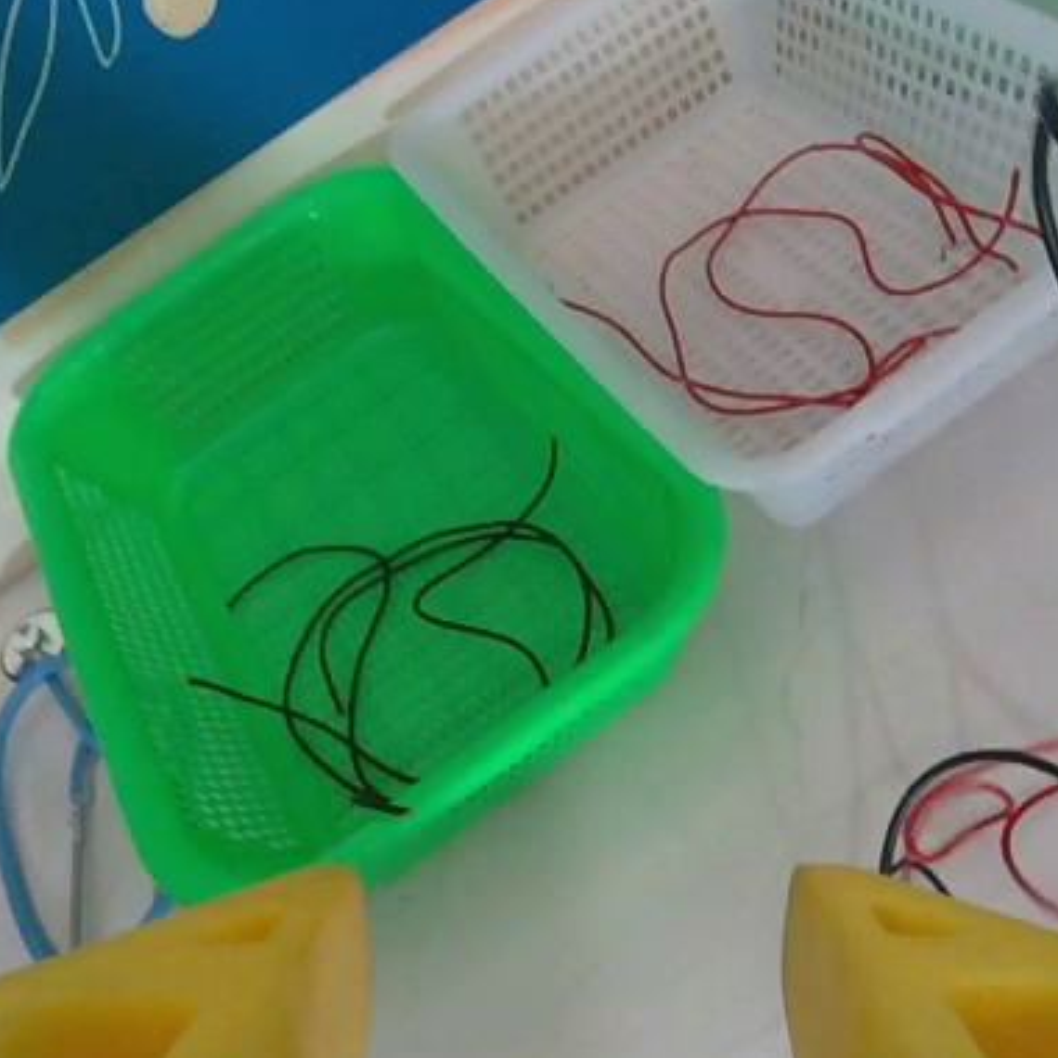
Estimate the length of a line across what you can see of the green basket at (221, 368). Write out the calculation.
Real size ≈ 25.6 cm
Edges: (90, 713), (574, 365)
Size in pixels = √((574 - 90)² + (713 - 365)²) = 596 px
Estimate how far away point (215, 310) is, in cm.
62.2
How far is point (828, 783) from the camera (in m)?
0.445
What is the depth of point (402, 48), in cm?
60.9
